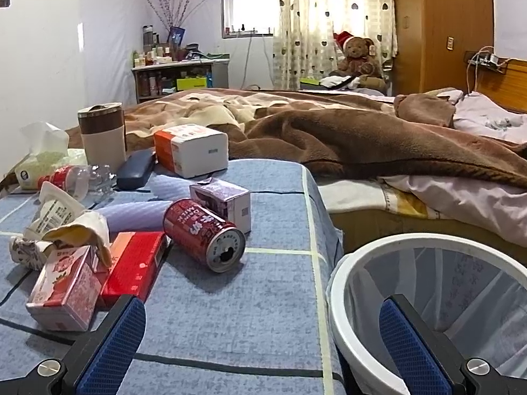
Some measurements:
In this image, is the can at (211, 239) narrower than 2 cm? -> Nope
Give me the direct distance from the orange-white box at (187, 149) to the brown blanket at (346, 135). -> Approximately 43.4 cm
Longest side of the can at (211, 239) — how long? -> Approximately 9.1 cm
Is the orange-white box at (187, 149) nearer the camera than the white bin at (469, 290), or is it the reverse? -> The white bin
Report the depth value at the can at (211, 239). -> Approximately 30.0 cm
